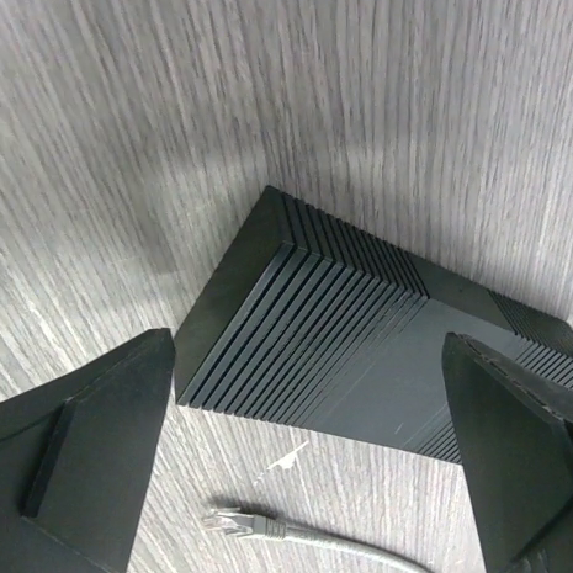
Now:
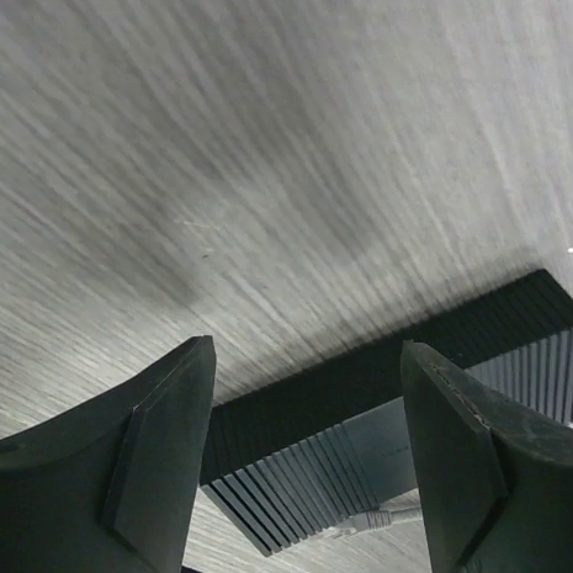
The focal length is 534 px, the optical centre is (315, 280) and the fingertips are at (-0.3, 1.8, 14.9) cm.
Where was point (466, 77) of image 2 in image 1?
[561, 133]
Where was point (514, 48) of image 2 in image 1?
out of view
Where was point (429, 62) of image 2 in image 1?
[543, 106]
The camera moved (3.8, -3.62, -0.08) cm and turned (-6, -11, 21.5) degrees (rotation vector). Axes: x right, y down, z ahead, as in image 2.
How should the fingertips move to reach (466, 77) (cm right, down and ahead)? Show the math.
Same point in image 1: (561, 133)
Lens distortion: small
Corrected for the turn = (561, 133) rotated by (6, 11, -21.5) degrees = (614, -63)
Parallax in x = 614 - 466 = 148 px
Pixels from centre = 614 - 315 = 299 px
Depth = (focal length * move right - pixels from centre * move ahead) / parallax = (534 * 3.8 - 299 * (-0.08)) / 148 = (2029.2 - (-23.92)) / 148 = 2053.12 / 148 = 13.9 cm
Right of the camera = (x - centre x) * depth / focal length = (466 - 315) * 13.9 / 534 = 3.9 cm
Down from the camera = (y - centre y) * depth / focal length = (77 - 280) * 13.9 / 534 = -5.3 cm
From the fingertips = (right, down, depth) - fingertips = (3.9, -5.3, 13.9) - (-0.3, 1.8, 14.9) = (4.2, -7.1, -1.0) cm
Between the fingers? no
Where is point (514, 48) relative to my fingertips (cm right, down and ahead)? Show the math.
Same point in image 1: out of view, so can't triangulate
Depth by eye ≈ 13.6 cm
Right of the camera = (x - centre x) * depth / focal length = (514 - 315) * 13.6 / 534 = 5.1 cm
Down from the camera = (y - centre y) * depth / focal length = (48 - 280) * 13.6 / 534 = -5.9 cm
From the fingertips = (right, down, depth) - fingertips = (5.1, -5.9, 13.6) - (-0.3, 1.8, 14.9) = (5.4, -7.7, -1.3) cm
Between the fingers? no
